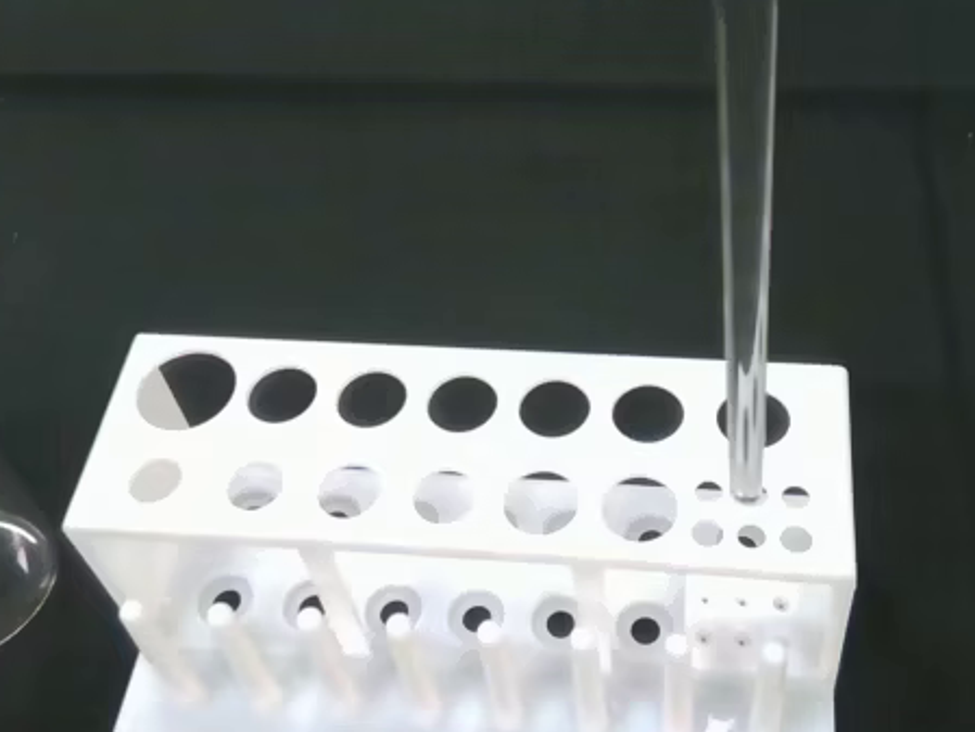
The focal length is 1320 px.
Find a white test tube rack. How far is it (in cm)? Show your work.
Location: (287, 498)
Edges: (73, 541), (854, 577)
Span in the image = √((854 − 73)² + (577 − 541)²) = 782 px
Physical span ≈ 23.0 cm
Distance from the camera = focal length × physical span ÷ span in the image = 1320 × 23.0 ÷ 782 = 38.8 cm
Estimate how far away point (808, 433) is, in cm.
39.9
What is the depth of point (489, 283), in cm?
55.6
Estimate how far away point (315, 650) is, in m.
0.399
